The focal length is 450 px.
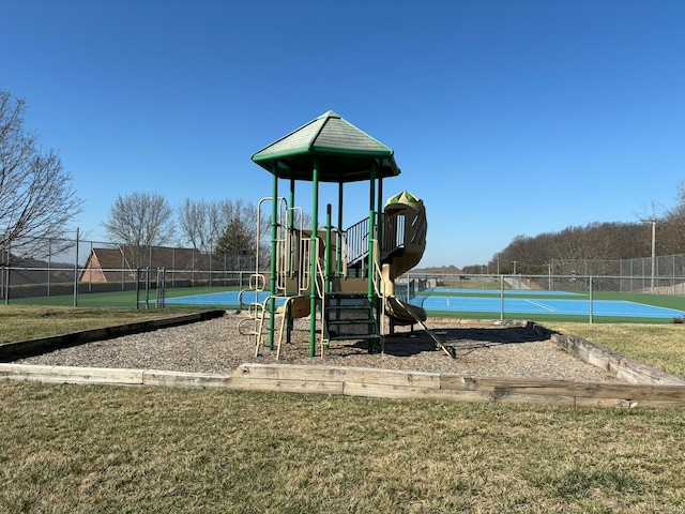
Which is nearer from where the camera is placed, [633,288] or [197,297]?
[197,297]

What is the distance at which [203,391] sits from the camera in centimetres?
519

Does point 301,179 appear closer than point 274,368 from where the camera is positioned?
No

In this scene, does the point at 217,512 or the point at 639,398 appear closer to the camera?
the point at 217,512

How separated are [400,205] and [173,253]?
28.9m

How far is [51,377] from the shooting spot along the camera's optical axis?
551 centimetres

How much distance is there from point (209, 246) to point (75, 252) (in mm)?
29775

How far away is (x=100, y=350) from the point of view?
7746 mm

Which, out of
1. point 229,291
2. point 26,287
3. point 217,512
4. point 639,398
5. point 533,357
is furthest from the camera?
point 229,291

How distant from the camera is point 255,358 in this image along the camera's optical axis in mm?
7141

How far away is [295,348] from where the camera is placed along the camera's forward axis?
26.8 ft

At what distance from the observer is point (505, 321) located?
12633mm

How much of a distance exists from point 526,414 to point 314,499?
2611mm

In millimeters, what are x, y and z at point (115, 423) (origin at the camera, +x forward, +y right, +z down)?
(4066, -2069, 1514)

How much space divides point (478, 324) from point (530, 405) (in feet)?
26.3

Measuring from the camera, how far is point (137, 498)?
2768mm

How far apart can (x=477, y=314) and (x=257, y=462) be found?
1613cm

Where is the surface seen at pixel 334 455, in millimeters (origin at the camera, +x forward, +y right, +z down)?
(3461, -62, 1537)

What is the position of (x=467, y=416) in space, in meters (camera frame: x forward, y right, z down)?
(4.41, 1.23, 1.57)

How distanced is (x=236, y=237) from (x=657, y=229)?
145 ft

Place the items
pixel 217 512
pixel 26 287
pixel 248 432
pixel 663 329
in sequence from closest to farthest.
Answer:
pixel 217 512, pixel 248 432, pixel 663 329, pixel 26 287

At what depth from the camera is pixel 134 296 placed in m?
26.5

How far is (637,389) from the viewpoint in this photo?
15.5 ft
